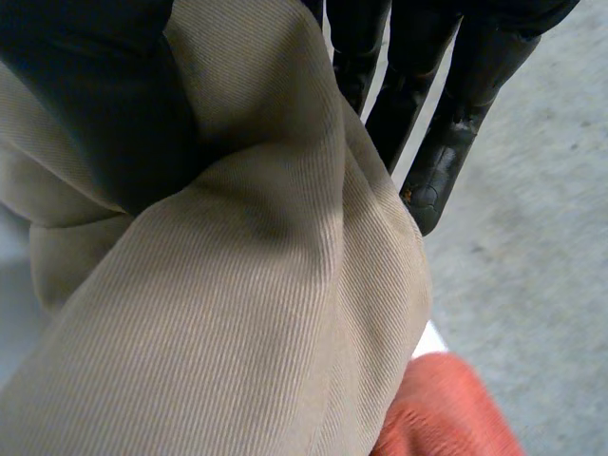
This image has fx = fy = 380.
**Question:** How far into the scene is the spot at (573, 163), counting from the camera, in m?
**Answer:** 0.446 m.

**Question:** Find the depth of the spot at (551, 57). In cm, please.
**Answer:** 44.7 cm.

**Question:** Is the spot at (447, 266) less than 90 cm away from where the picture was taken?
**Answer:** Yes.

